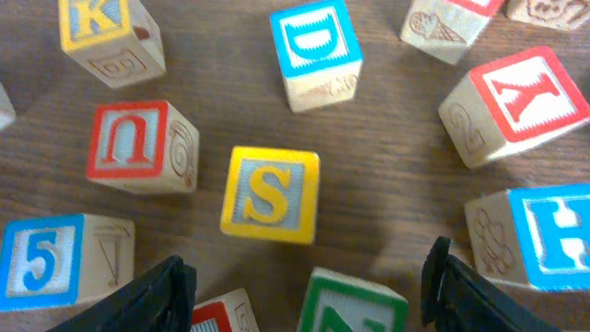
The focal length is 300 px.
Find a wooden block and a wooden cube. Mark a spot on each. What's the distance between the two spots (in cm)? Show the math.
Wooden block: at (66, 263), depth ≈ 10.1 cm
Wooden cube: at (144, 146), depth ≈ 10.9 cm
Difference in the image plane ≈ 4.6 cm
Depth difference = 10.9 - 10.1 = 0.8 cm
Distance = sqrt(difference in the image plane^2 + depth difference^2) = sqrt(4.6^2 + 0.8^2) = 4.7 cm
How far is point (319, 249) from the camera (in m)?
0.12
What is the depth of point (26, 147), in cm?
14.8
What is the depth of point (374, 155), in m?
0.13
